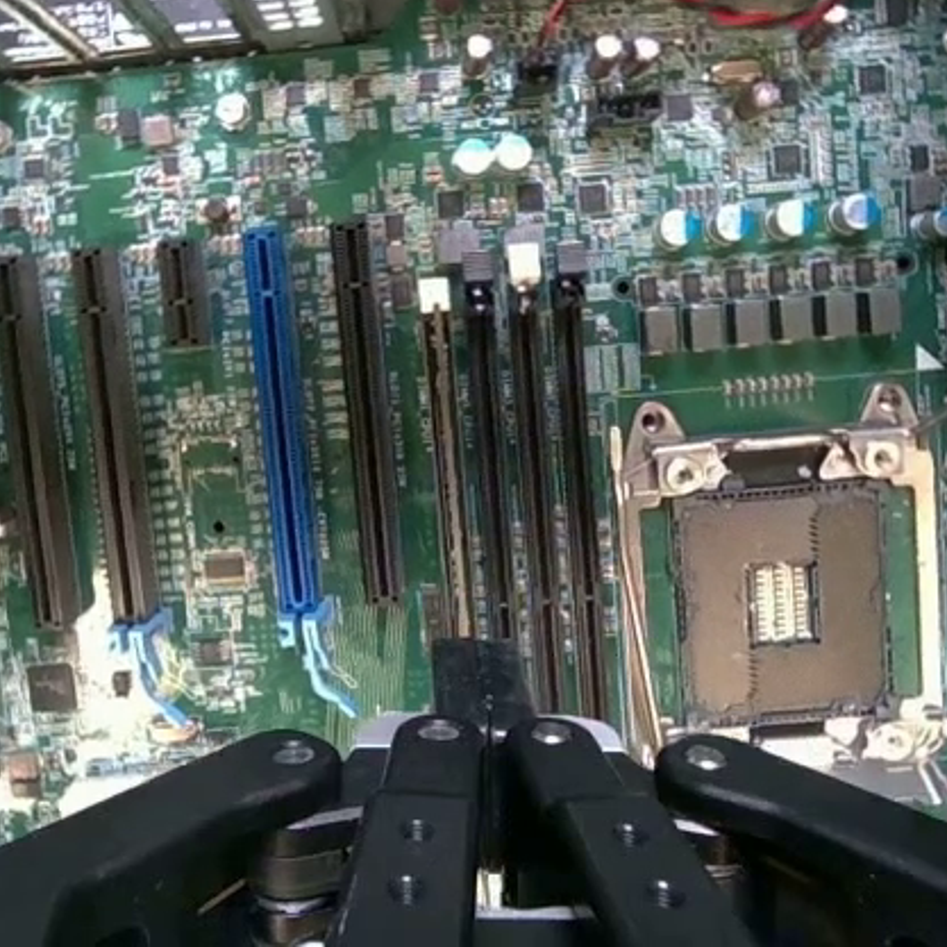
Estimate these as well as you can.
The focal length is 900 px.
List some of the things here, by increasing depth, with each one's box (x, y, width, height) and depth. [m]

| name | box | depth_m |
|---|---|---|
| black RAM slot | [422, 309, 53, 329] | 0.179 |
| cylindrical capacitor | [586, 34, 39, 45] | 0.195 |
| cylindrical capacitor | [461, 32, 34, 47] | 0.196 |
| cylindrical capacitor | [829, 193, 50, 45] | 0.200 |
| cylindrical capacitor | [763, 200, 48, 41] | 0.200 |
| black RAM slot | [332, 220, 70, 384] | 0.205 |
| black RAM slot | [554, 273, 55, 447] | 0.206 |
| blue PCIe slot | [243, 227, 79, 393] | 0.208 |
| black expansion slot | [73, 250, 84, 372] | 0.210 |

